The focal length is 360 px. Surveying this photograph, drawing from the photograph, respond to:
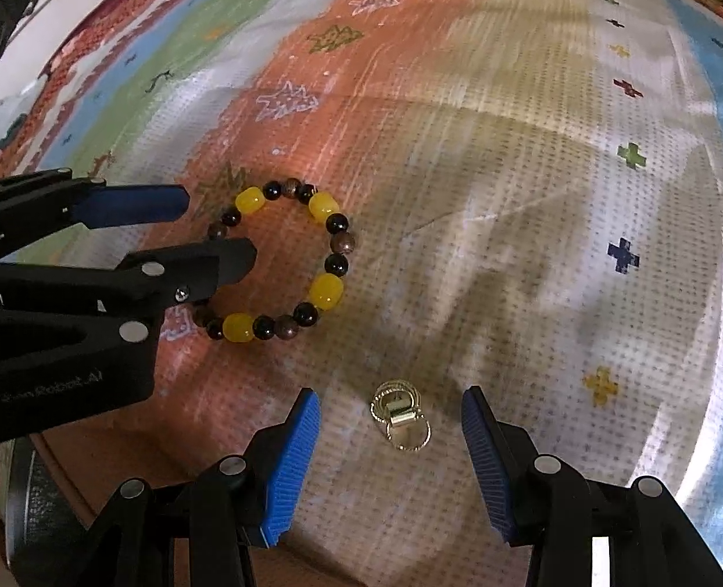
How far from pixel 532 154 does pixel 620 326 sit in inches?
3.33

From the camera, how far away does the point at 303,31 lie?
0.701 ft

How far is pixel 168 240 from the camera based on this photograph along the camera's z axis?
16.8cm

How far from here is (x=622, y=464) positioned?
0.304ft

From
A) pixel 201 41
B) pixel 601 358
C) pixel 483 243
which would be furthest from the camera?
pixel 201 41

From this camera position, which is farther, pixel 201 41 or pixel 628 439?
pixel 201 41

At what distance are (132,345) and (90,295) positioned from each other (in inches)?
0.96

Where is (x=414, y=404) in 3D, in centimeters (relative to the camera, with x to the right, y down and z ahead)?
(1.8, 3.9, 12.0)

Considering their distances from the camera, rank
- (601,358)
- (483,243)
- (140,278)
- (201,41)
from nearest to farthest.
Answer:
(140,278)
(601,358)
(483,243)
(201,41)

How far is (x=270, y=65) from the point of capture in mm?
204

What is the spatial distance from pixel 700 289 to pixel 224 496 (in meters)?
0.185

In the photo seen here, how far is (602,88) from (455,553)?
24.1cm

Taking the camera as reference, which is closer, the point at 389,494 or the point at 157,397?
the point at 389,494

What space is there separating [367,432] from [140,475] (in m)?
0.094

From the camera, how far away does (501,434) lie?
83 millimetres

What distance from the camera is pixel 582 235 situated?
12.5 cm

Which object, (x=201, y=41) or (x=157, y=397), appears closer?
(x=157, y=397)

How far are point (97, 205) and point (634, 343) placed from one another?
0.224 meters

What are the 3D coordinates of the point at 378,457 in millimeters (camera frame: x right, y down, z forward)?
(5, 58, 118)

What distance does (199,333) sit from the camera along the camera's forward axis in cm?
14.8

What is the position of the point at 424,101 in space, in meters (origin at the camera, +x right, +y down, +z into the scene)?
(0.030, -0.099, 0.163)

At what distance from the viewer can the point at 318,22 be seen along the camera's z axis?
8.45 inches

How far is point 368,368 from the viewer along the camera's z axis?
0.130 meters
